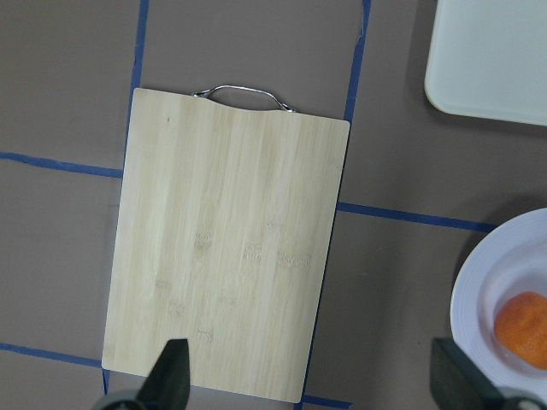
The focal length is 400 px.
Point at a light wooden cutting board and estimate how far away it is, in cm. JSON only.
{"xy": [231, 188], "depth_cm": 45.0}
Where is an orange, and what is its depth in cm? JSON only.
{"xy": [521, 320], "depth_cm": 42.0}
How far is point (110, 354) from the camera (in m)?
0.478
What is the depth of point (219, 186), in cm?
45.0
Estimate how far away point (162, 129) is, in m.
0.447
